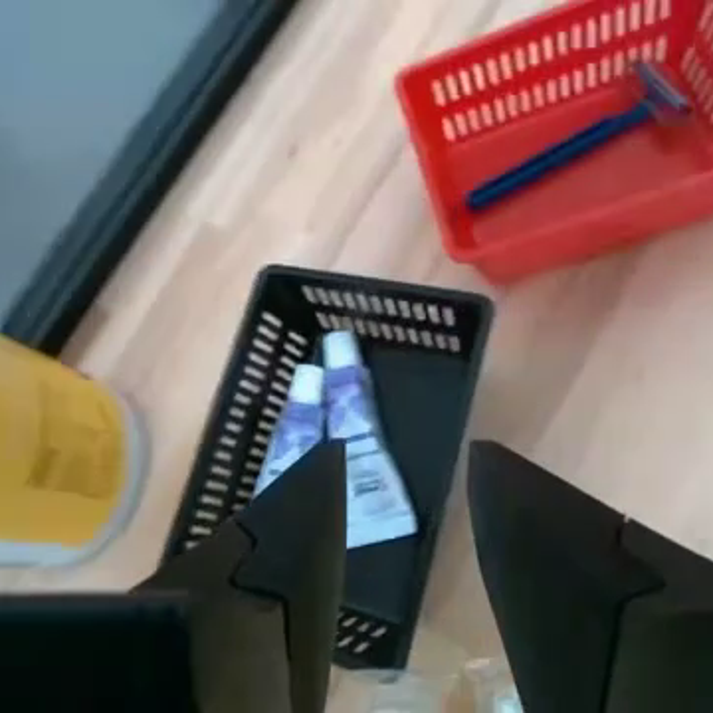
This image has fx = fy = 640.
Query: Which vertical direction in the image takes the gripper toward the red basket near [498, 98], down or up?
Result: up
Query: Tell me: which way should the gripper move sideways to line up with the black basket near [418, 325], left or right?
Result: right
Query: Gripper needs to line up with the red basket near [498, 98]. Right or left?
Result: right
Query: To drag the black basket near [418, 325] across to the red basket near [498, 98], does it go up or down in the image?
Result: up
